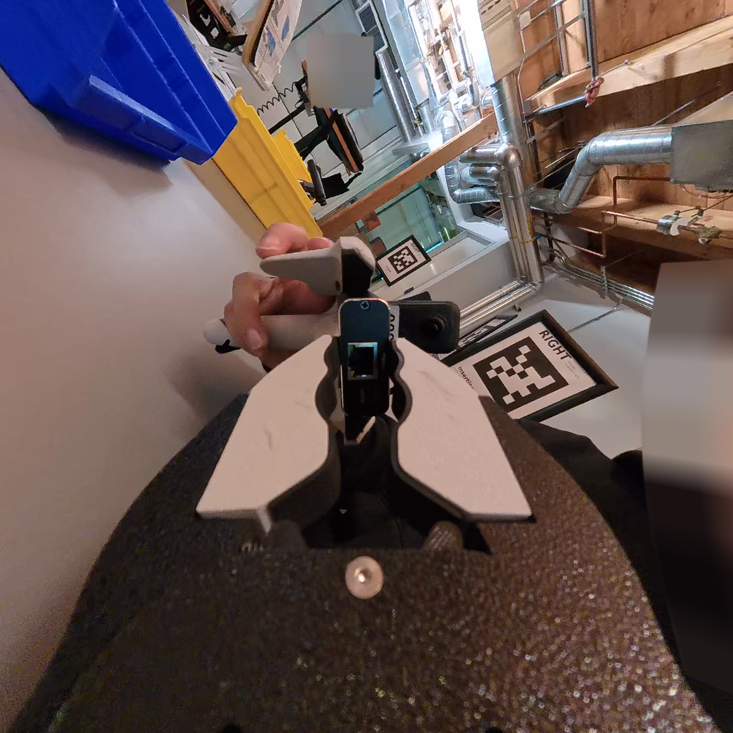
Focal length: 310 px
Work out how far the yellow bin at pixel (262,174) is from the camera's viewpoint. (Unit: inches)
24.2 inches or so.
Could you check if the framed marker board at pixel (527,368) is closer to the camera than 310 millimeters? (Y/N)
N.
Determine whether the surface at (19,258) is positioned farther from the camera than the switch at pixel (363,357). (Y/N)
Y.
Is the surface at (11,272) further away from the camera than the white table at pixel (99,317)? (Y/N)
N.
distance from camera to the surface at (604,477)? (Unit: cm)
The depth is 34.0 centimeters.
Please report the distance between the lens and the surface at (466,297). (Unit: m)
It's 4.266 meters away.
